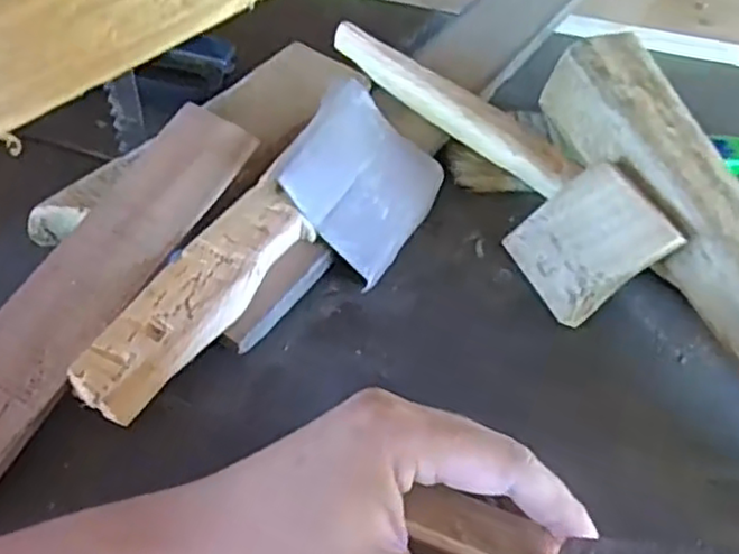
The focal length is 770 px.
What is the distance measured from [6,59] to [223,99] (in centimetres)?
31.9

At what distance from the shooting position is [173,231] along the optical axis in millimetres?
368

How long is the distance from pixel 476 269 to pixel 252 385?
135 millimetres

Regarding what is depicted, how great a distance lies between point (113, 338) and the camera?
0.34m

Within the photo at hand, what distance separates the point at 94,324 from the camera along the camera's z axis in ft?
1.13

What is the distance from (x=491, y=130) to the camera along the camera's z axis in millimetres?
424

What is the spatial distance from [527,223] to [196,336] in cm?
18.1

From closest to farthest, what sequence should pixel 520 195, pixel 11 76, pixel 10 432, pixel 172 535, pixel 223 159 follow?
1. pixel 11 76
2. pixel 172 535
3. pixel 10 432
4. pixel 223 159
5. pixel 520 195

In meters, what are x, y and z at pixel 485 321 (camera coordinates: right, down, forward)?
(0.059, 0.023, 0.396)

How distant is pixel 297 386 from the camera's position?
1.200ft

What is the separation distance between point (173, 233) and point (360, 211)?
0.310 feet

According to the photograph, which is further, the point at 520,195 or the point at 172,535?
the point at 520,195

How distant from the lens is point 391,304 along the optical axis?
39.8 cm

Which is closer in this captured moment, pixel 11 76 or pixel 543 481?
pixel 11 76

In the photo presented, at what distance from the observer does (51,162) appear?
0.41m

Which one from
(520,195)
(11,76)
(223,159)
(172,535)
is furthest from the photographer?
(520,195)

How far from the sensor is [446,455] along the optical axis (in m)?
0.26

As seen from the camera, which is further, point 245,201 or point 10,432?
point 245,201

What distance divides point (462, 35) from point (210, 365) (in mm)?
261

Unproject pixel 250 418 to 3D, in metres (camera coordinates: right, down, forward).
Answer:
(-0.055, 0.066, 0.355)

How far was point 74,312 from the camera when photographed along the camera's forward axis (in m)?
0.34

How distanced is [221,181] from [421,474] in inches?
7.69

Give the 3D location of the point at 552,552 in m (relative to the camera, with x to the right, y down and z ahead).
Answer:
(0.061, 0.092, 0.262)
